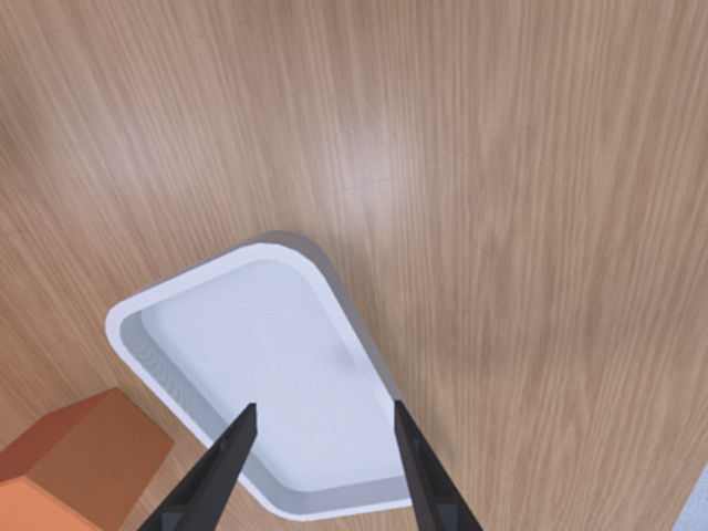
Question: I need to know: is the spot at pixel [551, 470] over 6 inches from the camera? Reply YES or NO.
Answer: YES

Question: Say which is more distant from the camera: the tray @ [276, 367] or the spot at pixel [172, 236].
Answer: tray @ [276, 367]

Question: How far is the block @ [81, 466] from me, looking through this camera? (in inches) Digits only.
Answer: 6.7

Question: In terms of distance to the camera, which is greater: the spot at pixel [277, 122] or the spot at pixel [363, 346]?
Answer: spot at pixel [363, 346]

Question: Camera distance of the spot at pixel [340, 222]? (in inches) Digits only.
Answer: 5.5

